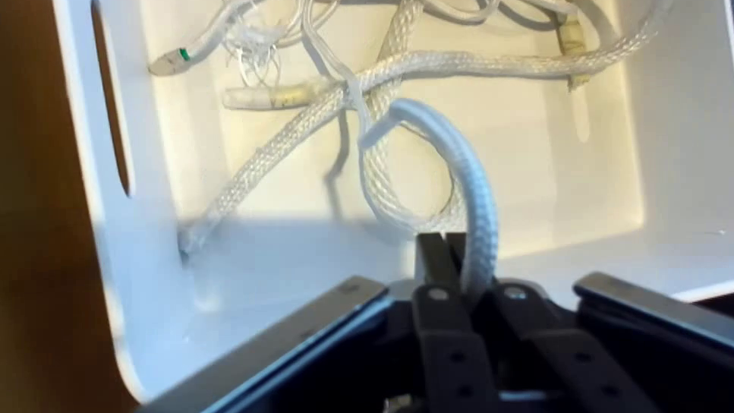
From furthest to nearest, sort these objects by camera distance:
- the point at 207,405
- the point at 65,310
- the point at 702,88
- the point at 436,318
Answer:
the point at 702,88 → the point at 65,310 → the point at 436,318 → the point at 207,405

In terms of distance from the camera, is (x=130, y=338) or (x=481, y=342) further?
(x=130, y=338)

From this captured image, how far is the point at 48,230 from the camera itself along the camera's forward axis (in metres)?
0.303

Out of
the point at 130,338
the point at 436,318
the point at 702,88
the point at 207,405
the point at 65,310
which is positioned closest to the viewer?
the point at 207,405

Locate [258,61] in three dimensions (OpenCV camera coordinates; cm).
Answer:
(-7.8, -10.4, 40.1)

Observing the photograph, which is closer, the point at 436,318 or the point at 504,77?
the point at 436,318

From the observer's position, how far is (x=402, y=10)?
41.9 centimetres

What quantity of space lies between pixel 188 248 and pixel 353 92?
0.164 meters

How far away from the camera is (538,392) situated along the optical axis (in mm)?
104

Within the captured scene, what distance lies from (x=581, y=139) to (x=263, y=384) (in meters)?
0.409

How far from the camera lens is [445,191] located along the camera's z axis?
42.5cm

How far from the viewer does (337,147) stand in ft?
1.351

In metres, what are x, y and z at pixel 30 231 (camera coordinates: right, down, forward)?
(-0.177, 0.013, 0.288)

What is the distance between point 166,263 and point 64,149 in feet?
0.307

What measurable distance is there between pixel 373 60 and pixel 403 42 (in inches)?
1.05

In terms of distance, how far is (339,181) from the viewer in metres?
0.413

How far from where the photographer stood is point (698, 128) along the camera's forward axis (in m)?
0.398

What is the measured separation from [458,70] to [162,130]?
0.222 metres

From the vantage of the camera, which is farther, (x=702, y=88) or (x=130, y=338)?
(x=702, y=88)

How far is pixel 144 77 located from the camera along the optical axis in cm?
36.3

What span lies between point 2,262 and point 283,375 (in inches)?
8.93

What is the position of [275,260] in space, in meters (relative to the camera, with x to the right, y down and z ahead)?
(-0.067, 0.039, 0.407)

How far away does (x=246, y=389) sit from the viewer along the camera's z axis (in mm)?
92
